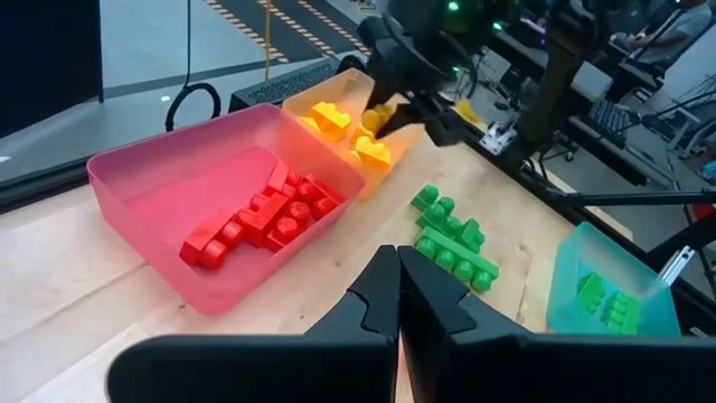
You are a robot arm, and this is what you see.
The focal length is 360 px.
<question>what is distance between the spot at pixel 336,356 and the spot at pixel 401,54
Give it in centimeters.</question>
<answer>38.0 centimeters</answer>
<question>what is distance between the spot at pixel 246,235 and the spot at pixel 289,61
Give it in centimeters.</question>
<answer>245.2 centimeters</answer>
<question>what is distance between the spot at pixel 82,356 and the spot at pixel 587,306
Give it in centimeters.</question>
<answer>65.4 centimeters</answer>
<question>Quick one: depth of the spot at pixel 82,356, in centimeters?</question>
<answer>29.0 centimeters</answer>
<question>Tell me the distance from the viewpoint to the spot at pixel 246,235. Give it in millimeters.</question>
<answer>416 millimeters</answer>
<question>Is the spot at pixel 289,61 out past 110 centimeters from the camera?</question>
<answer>yes</answer>
